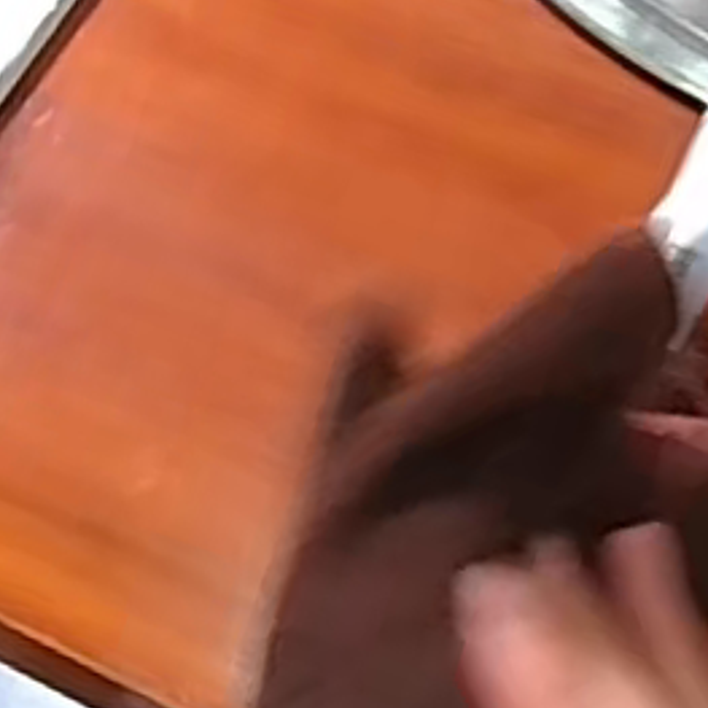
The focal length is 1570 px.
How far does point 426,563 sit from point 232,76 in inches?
7.69

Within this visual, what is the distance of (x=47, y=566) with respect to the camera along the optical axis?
0.357 meters

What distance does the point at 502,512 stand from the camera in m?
0.275

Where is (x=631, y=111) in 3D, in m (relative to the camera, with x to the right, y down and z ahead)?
(0.074, -0.064, 0.420)

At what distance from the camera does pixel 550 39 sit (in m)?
0.430

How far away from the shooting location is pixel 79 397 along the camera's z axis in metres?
0.374

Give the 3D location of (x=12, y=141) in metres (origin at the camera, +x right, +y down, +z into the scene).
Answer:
(-0.089, -0.055, 0.402)

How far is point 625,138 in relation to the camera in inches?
16.41

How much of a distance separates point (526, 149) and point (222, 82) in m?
0.083

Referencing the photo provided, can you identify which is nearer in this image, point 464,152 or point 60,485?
point 60,485

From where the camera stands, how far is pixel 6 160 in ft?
1.312

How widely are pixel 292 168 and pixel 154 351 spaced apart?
0.064 meters

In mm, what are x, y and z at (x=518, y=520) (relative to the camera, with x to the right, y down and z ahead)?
(28, 29, 279)

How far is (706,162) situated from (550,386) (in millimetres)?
130

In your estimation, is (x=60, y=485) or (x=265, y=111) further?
(x=265, y=111)

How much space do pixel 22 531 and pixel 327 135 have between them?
0.132 m

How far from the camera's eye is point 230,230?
1.313 feet

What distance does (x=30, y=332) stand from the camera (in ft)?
1.244

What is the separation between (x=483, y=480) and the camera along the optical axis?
27.0cm
